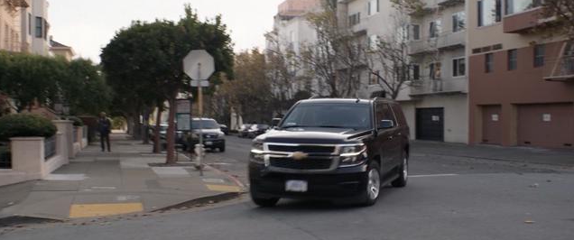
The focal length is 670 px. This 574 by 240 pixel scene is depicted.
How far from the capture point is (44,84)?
1387 inches

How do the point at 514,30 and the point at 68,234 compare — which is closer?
the point at 68,234

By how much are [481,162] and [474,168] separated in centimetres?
355

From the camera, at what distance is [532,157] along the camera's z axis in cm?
2714

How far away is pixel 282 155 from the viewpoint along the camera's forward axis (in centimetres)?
1041

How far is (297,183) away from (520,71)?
1108 inches

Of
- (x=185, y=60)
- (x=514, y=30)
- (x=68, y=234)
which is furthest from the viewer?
(x=514, y=30)

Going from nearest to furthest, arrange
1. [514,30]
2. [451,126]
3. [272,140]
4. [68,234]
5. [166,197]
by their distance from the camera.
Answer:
1. [68,234]
2. [272,140]
3. [166,197]
4. [514,30]
5. [451,126]

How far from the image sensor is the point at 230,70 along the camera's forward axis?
883 inches

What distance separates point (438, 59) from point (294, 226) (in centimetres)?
3675

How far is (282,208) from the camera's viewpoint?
11.0 m

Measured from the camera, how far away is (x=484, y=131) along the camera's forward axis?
39672 mm

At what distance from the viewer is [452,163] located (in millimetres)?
23112

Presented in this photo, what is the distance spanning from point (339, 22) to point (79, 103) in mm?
24549

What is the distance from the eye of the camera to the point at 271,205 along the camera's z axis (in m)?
11.3

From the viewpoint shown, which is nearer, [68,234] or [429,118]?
[68,234]

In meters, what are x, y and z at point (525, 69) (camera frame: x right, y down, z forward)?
(12.40, -2.60, 34.96)

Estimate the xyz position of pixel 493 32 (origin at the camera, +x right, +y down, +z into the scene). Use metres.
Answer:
(11.59, -4.89, 37.83)

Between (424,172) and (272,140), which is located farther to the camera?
(424,172)

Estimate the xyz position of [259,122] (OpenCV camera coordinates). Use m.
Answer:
(-2.90, 0.24, 70.35)

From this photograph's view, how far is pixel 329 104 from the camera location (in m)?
11.8

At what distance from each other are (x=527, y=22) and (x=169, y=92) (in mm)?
19295

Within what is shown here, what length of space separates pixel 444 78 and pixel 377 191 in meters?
33.5
